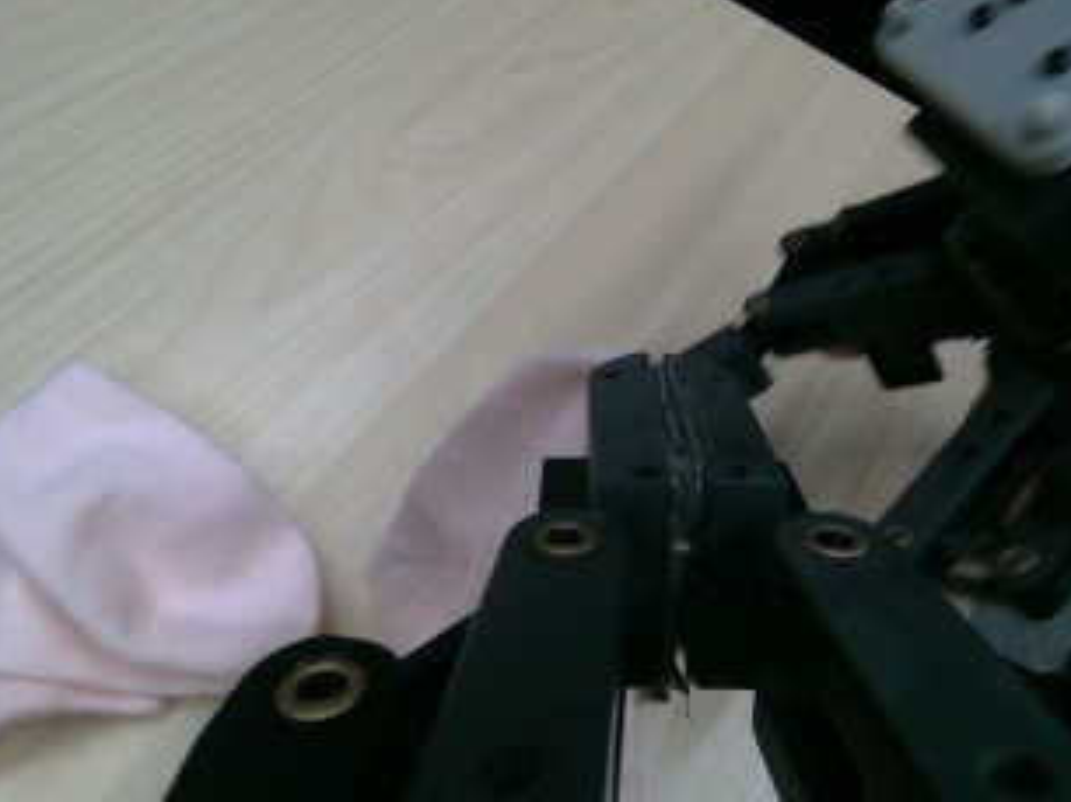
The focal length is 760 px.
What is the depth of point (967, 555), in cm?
14.6
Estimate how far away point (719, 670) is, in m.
0.081
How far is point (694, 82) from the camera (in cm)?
36.5
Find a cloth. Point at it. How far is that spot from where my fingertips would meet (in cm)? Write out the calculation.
Where the fingertips would meet: pixel (656, 432), depth: about 11.4 cm
Cloth: pixel (89, 579), depth: about 17.0 cm
Forward = object depth - fingertip depth = 17.0 - 11.4 = 5.6 cm
Right of the fingertips: about -12.3 cm
Down from the fingertips: about 3.7 cm
Total distance = sqrt(forward^2 + right^2 + down^2) = sqrt(5.6^2 + (-12.3)^2 + 3.7^2) = 14.0 cm
